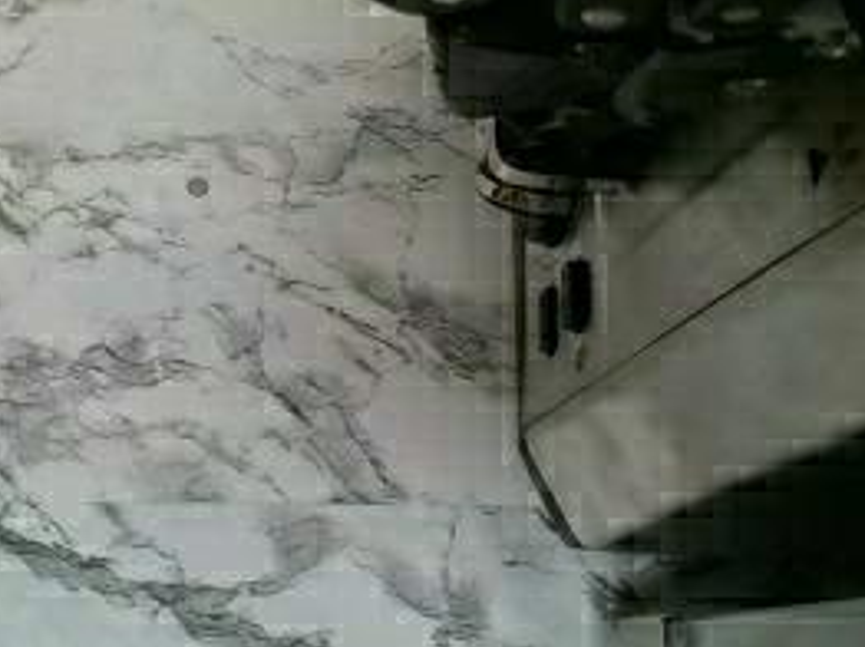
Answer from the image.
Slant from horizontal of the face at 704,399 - 87 degrees
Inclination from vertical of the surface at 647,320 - 2 degrees
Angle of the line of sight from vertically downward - 24 degrees
